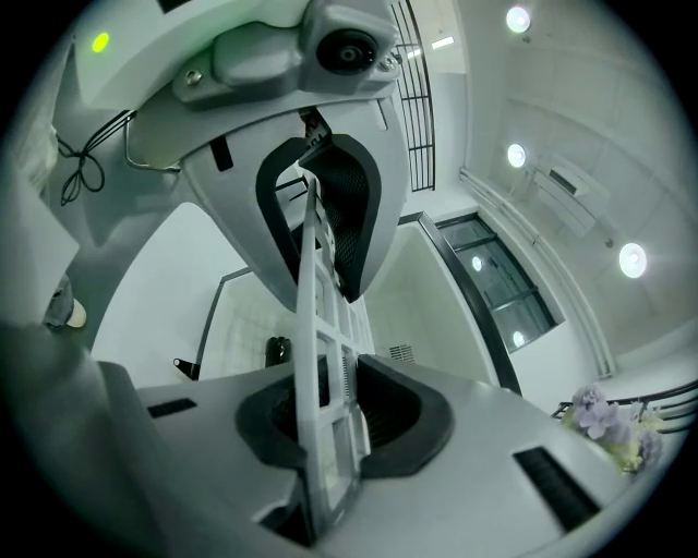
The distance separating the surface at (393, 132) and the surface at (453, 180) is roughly 235.8 inches.
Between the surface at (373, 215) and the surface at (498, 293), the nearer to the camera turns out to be the surface at (373, 215).
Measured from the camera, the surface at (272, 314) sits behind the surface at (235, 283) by 4.1 inches.
